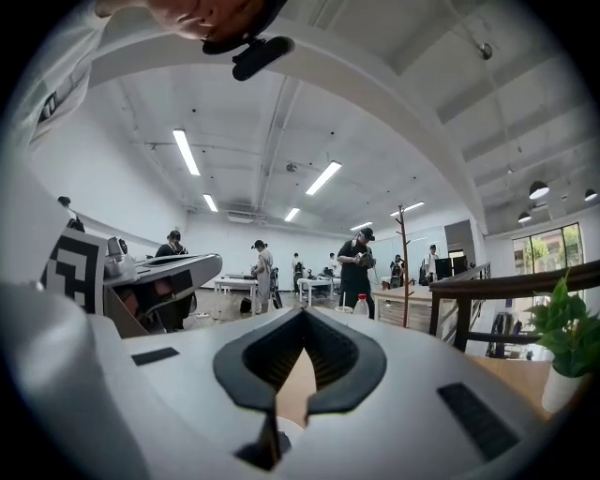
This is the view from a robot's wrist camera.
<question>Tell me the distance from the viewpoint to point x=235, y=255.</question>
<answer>208.8 in</answer>
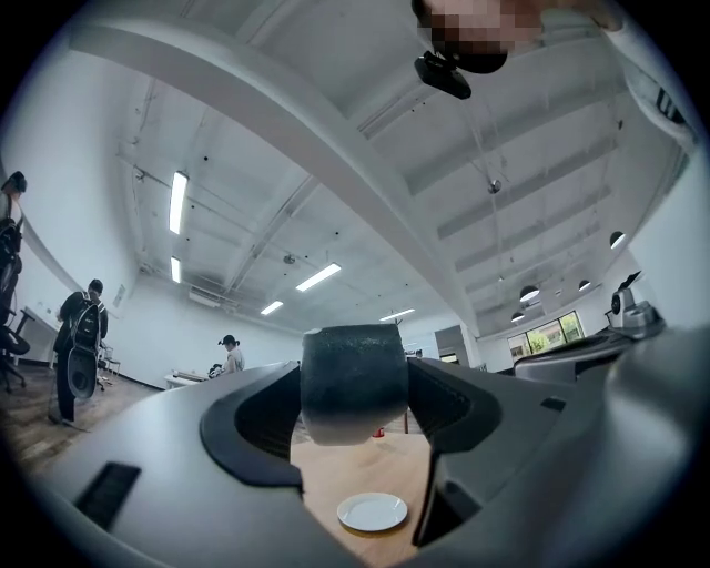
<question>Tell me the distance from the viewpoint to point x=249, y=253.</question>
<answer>128.2 in</answer>
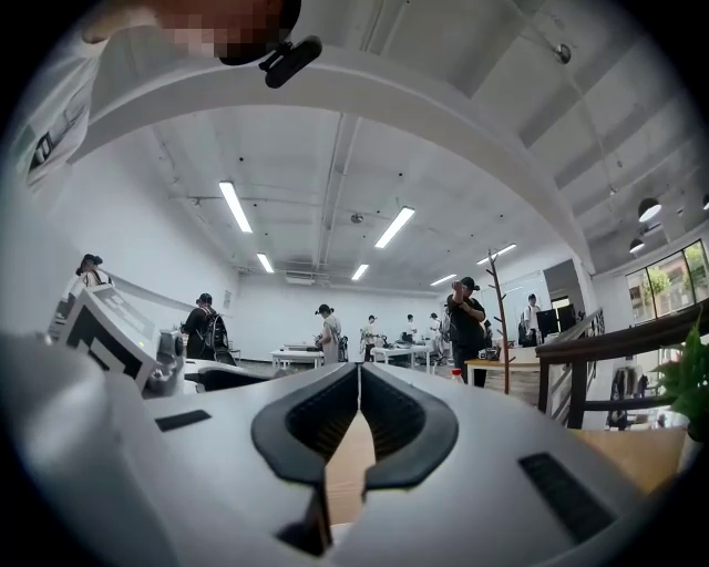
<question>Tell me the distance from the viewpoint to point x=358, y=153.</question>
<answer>84.6 in</answer>
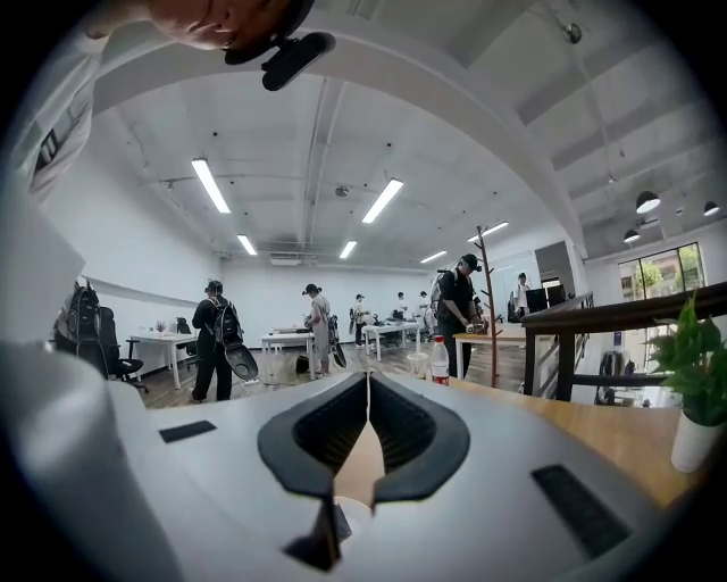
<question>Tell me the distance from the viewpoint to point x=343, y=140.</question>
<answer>82.9 in</answer>
